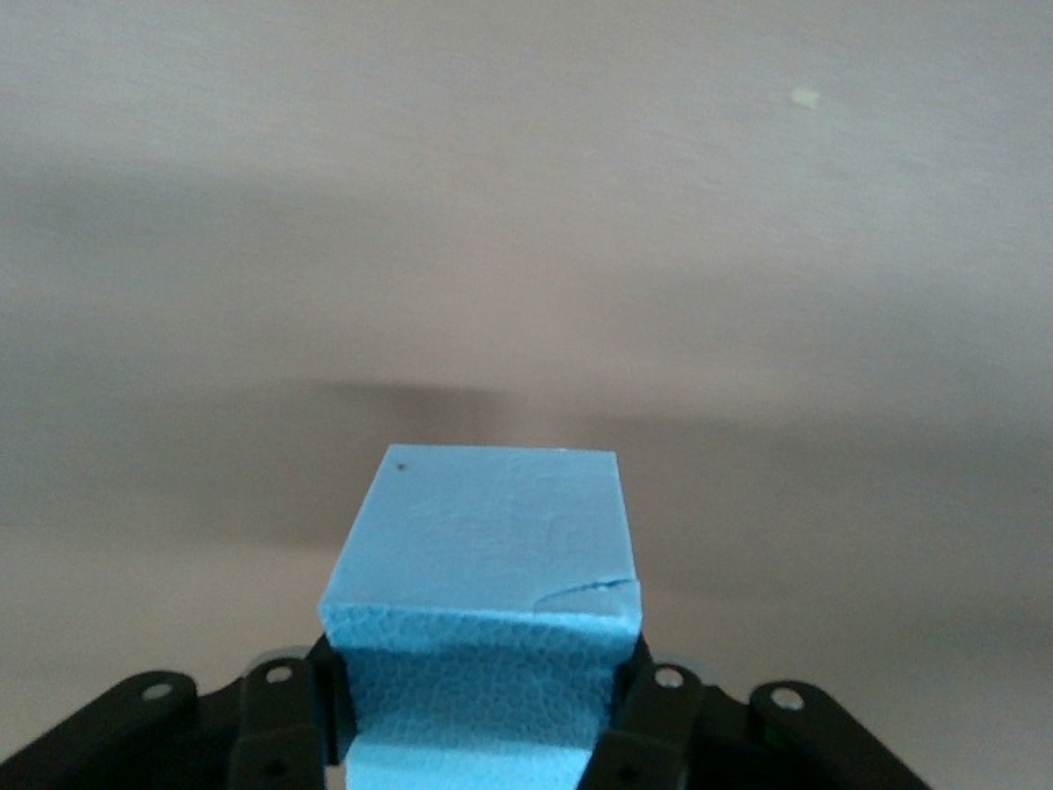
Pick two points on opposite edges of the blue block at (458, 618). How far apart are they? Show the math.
True span ≈ 6.1 cm
Edges: (321, 618), (640, 618)
Apparent span = 640 - 321 = 319 px
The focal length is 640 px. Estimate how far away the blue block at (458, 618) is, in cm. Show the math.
Depth = focal length * true span / apparent span = 640 * 6.1 / 319 = 12.2 cm
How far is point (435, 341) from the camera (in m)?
0.234
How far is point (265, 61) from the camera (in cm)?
20.6
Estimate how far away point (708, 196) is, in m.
0.221
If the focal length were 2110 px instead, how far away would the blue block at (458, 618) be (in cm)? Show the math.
Depth = focal length * true span / apparent span = 2110 * 6.1 / 319 = 40.3 cm
